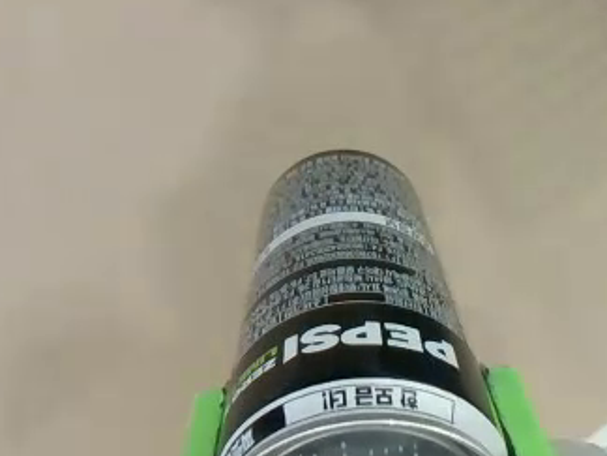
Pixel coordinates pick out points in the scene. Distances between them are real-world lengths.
How distant is the spot at pixel (145, 340) from the spot at pixel (334, 243)? Round it.
23cm
What distance is there between the spot at pixel (126, 98) and the held black can at pixel (356, 359)? Round it.
26cm
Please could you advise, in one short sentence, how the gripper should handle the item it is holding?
Grip it firmly but gently around its sides so that the thin wall isn't dented.
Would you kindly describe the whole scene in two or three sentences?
A black Pepsi can, printed with small Korean text, is held between the green fingers of a gripper and appears upside down in the view. The background is a plain, blurry beige surface with soft shadows. A small pale object is just visible at the bottom right corner.
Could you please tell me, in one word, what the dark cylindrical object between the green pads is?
Can
